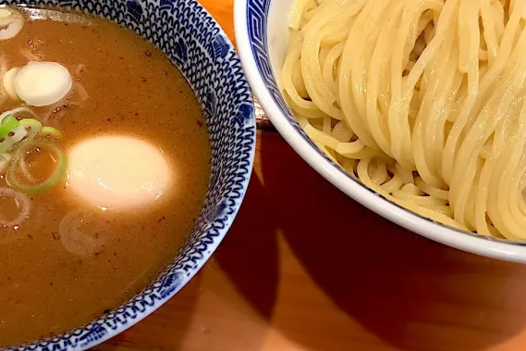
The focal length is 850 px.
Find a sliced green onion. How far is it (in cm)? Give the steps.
Location: (45, 182)
Opposite edges: (7, 183), (64, 152)
Size in the image = sqrt((64 - 7)^2 + (183 - 152)^2) = 65 px
Real size: about 2.3 cm
Distance from the camera = focal length * real size / size in the image = 850 * 2.3 / 65 = 30.1 cm
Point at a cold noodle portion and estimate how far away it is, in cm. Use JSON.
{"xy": [459, 95], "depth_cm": 34.6}
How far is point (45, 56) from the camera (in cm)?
33.2
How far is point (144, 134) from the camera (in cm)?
31.5
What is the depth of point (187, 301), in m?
0.312
